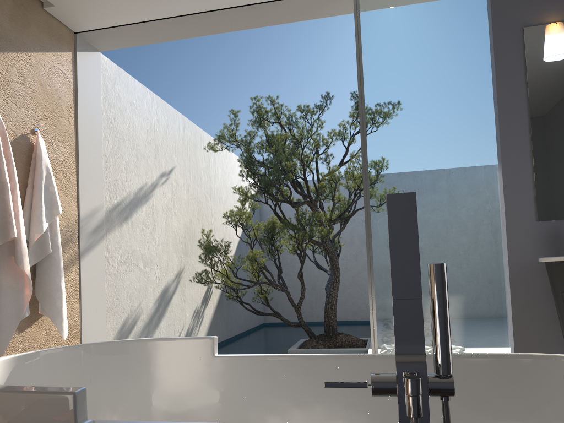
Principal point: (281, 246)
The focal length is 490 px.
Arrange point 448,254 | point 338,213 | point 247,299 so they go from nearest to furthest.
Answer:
point 448,254 < point 338,213 < point 247,299

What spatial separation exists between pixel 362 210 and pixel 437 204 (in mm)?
5950

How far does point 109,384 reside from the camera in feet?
6.15

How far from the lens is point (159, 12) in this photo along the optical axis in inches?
148

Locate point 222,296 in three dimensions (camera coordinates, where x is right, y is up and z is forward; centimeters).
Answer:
(-88, -74, 725)

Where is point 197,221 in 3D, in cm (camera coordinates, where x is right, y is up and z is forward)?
(-112, 33, 643)

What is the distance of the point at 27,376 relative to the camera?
167 centimetres

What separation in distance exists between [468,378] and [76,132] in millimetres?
3546

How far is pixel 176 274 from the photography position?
5699mm

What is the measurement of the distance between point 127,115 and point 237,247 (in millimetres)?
3629

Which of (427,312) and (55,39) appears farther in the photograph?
(55,39)

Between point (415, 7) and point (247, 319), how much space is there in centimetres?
599

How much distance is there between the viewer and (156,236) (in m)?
5.24

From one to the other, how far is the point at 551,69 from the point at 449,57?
65 cm

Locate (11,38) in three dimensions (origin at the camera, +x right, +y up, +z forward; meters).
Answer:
(-1.84, 1.42, 3.31)

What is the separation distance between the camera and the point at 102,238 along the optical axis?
167 inches

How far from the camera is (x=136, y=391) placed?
1899 mm

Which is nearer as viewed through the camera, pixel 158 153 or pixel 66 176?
pixel 66 176

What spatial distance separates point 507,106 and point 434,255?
3.54ft

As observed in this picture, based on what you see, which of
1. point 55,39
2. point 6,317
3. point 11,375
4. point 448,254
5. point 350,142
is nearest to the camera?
point 11,375

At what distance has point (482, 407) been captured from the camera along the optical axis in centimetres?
166

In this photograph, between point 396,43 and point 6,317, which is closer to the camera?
point 6,317

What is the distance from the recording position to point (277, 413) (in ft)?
5.95
